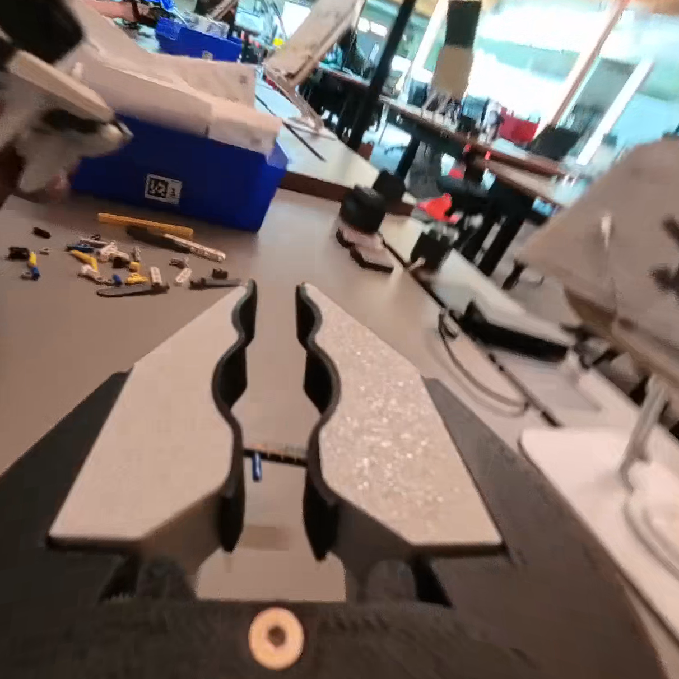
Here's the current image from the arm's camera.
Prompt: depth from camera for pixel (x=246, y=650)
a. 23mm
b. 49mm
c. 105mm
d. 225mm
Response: b

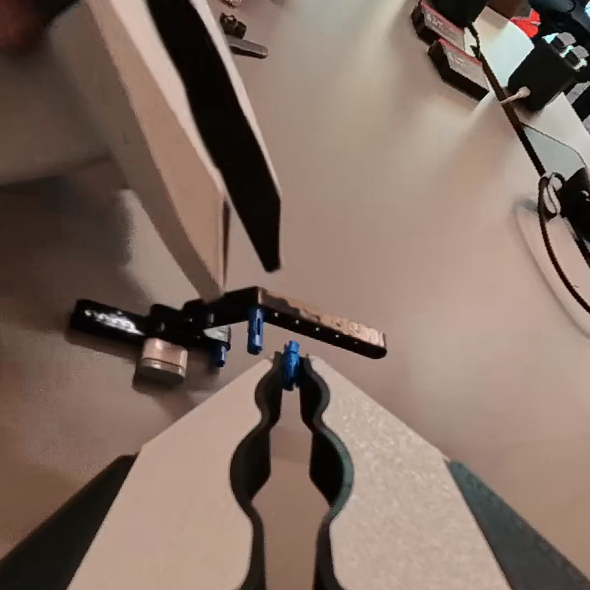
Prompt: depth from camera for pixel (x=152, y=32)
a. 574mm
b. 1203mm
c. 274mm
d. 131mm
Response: d

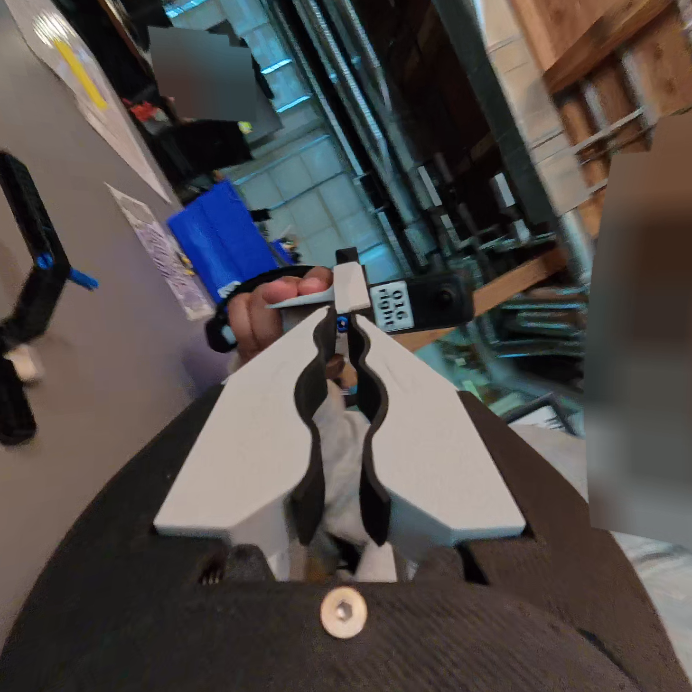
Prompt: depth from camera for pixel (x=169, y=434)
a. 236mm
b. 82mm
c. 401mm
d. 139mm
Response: b

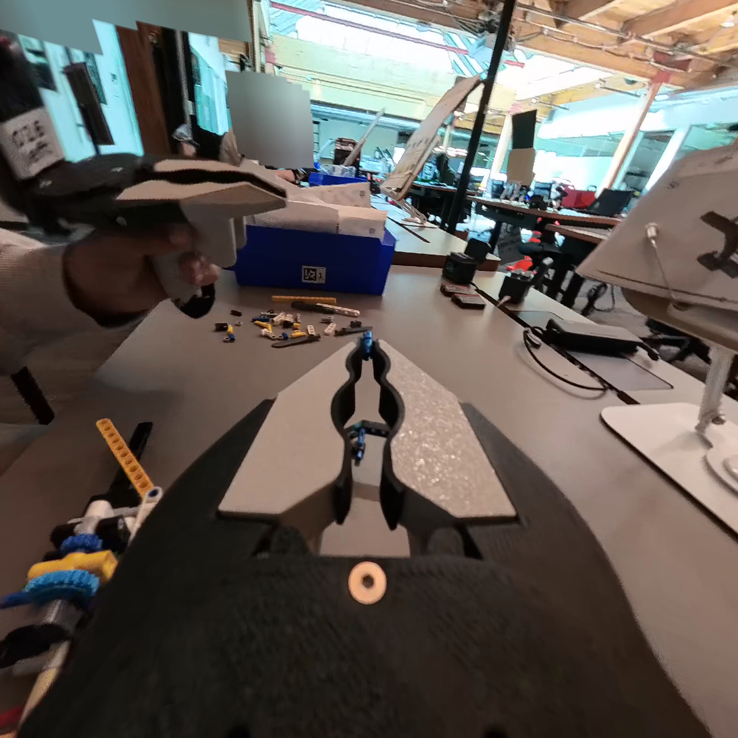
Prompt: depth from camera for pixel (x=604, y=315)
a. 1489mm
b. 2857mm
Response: b

